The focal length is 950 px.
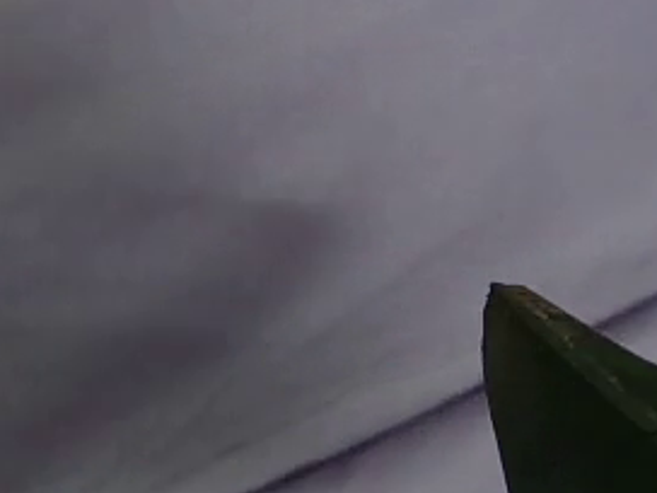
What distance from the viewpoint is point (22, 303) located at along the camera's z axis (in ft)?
0.62

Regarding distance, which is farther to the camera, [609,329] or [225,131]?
[609,329]

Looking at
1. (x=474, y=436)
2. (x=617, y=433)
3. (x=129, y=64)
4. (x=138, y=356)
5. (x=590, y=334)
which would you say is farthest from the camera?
(x=474, y=436)

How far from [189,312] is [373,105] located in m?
0.06

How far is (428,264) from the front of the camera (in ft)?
0.73

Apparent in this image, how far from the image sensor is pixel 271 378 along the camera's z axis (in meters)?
0.22

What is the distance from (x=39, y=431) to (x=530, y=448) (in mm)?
117

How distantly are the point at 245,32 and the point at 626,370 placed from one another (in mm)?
105

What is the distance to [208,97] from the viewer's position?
0.19 m

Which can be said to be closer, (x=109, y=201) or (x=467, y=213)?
(x=109, y=201)

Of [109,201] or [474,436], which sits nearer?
[109,201]

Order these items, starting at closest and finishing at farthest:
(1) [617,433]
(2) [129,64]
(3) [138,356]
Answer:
(1) [617,433]
(2) [129,64]
(3) [138,356]

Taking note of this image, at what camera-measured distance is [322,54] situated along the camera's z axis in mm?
191

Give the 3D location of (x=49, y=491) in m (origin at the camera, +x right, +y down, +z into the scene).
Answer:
(-0.063, 0.055, 0.210)

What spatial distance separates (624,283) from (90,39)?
14.7cm

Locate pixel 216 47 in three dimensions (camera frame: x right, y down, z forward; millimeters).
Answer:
(-22, -39, 182)

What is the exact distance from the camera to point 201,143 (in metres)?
0.19

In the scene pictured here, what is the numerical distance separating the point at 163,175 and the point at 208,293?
3.0 cm

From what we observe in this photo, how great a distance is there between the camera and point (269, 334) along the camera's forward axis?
0.701 ft

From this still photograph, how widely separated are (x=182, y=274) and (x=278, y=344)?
0.099 ft

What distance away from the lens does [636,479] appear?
0.09 metres

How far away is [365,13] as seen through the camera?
0.19m

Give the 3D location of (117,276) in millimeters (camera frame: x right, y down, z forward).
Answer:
(-44, 6, 195)
